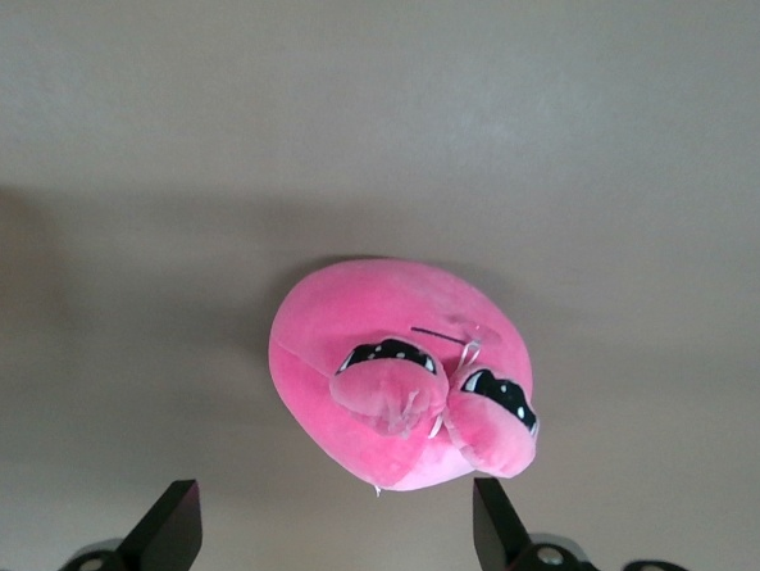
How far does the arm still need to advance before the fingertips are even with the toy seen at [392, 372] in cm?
7.3 cm.
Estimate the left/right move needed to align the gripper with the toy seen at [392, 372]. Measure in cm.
Right by 2.2 cm.
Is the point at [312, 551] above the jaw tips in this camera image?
No.
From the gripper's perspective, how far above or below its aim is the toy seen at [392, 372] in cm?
Up by 2.2 cm.
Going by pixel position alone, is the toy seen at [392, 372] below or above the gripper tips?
Above.
